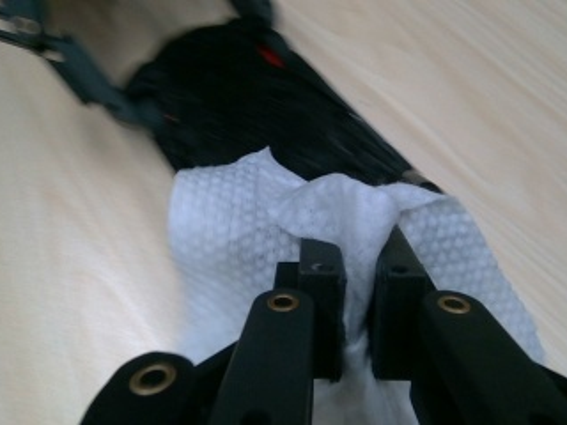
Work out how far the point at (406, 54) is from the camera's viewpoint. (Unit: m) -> 0.203 m.
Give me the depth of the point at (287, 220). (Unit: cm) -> Approximately 9.3 cm.
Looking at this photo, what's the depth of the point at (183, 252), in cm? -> I'd estimate 10.1 cm.
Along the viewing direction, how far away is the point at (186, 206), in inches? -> It's 4.1 in away.
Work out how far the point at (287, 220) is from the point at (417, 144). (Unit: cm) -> It's about 10.7 cm.
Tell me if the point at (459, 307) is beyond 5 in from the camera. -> No
